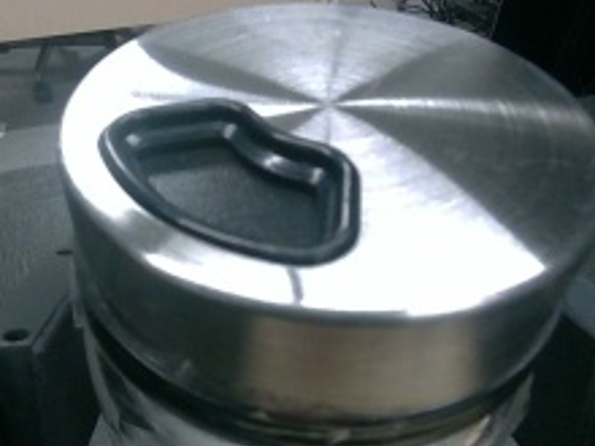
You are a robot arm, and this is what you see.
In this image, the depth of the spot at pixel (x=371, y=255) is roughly 5.6 centimetres.
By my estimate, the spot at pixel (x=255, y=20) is 8.3 centimetres from the camera.
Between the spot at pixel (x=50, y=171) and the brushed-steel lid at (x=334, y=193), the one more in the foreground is the brushed-steel lid at (x=334, y=193).
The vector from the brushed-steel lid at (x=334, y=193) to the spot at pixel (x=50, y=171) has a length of 157.2 centimetres.
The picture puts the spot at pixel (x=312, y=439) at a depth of 6.1 centimetres.
